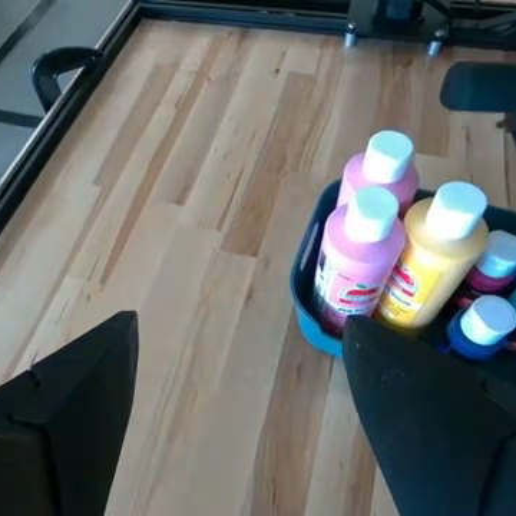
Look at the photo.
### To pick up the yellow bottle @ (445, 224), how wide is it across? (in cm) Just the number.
3.9

